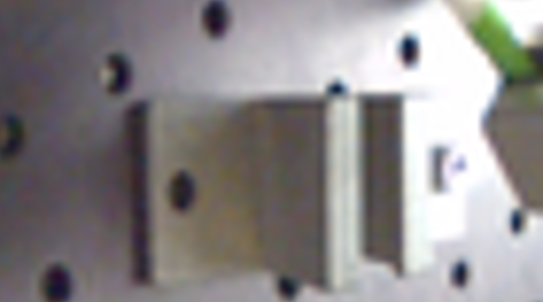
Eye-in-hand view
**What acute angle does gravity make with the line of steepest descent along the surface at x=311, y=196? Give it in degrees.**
5

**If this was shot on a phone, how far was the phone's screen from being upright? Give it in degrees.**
59

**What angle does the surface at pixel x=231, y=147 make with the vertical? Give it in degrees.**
89

